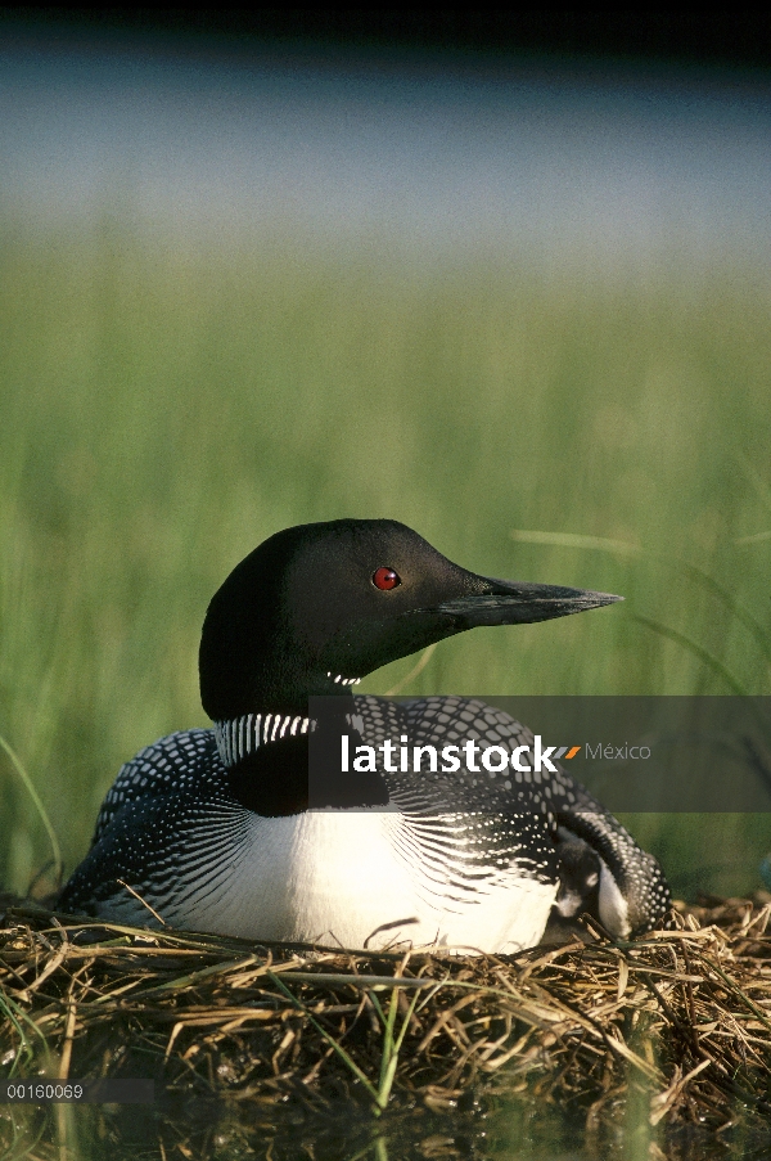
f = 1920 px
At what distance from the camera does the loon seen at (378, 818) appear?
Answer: 0.97 metres.
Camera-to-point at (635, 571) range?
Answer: 1.30 metres.
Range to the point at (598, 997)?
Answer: 0.95 metres.
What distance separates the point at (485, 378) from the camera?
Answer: 1.29 metres.
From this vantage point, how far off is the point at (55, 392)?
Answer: 1.26 metres.
